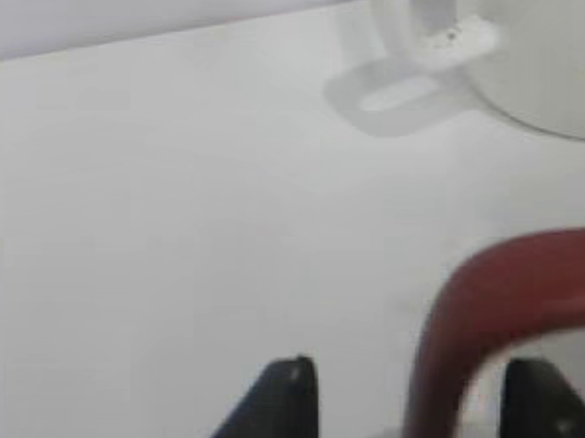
Measure how far the surface at (x=578, y=105) and the surface at (x=275, y=354) are from each other. Round it.
About 0.10 m
What distance separates the surface at (x=534, y=64) from the surface at (x=447, y=46)? Round it.
About 0.02 m
quick q: the surface at (x=578, y=105) farther from cam than the surface at (x=58, y=64)?
No
Give the range difference of the surface at (x=261, y=36) relative to the surface at (x=534, y=64). Round it.
About 0.08 m
So how far is the surface at (x=58, y=64) from the surface at (x=261, y=36)? Round it.
About 0.07 m
